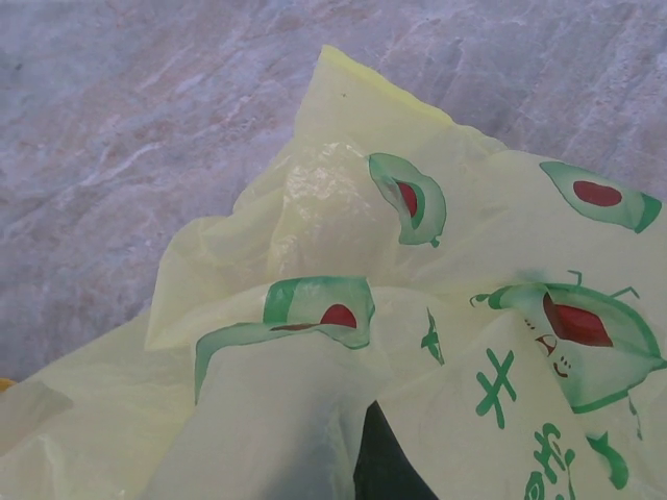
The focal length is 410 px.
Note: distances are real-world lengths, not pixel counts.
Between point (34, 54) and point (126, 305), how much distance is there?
1.205 feet

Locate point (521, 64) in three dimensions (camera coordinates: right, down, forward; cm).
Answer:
(15.2, -15.4, 33.3)

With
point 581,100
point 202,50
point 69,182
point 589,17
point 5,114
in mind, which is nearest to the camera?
point 581,100

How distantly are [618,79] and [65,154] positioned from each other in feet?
1.65

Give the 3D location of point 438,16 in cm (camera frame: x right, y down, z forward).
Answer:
(9.2, -21.5, 37.1)

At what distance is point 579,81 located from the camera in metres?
0.32

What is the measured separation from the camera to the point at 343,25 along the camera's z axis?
1.285ft

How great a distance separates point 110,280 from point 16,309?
0.307 feet

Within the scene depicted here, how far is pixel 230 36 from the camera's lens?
419mm

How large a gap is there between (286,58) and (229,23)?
0.09 m

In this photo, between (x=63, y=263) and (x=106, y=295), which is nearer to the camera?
(x=106, y=295)

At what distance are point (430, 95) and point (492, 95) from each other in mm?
49

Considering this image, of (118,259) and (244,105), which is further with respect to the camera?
(244,105)

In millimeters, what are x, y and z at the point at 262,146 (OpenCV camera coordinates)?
(-66, -92, 359)

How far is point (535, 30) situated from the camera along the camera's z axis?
34.2 centimetres

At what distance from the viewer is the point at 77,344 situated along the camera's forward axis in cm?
32.7

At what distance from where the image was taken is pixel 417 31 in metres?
0.37

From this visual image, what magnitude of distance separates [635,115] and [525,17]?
0.421 ft

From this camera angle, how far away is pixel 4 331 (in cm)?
34.7

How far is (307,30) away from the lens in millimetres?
399

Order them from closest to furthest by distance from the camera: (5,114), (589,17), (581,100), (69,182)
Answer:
(581,100) < (589,17) < (69,182) < (5,114)

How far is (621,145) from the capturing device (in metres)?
0.29
